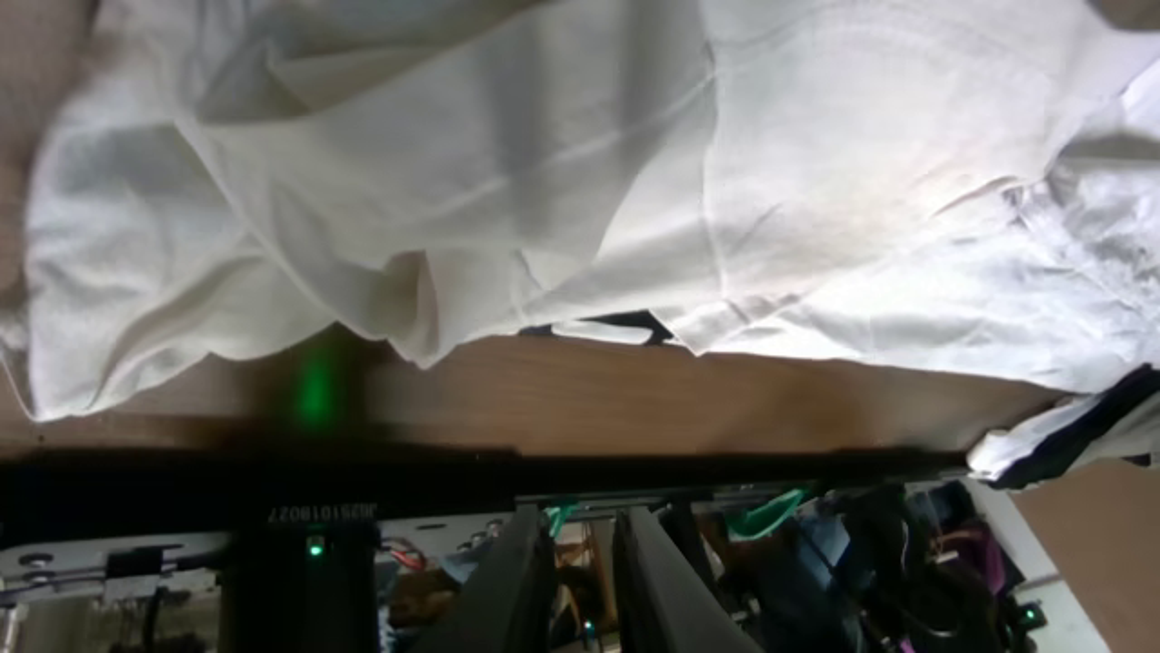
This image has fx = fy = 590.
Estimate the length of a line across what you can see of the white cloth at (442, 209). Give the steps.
Actual size ≈ 21.4 cm
Edges: (29, 209), (994, 209)
Size in pixels = 994 − 29 = 965 px
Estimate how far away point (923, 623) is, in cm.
48.2
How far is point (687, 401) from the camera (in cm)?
31.5
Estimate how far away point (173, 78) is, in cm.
8.0
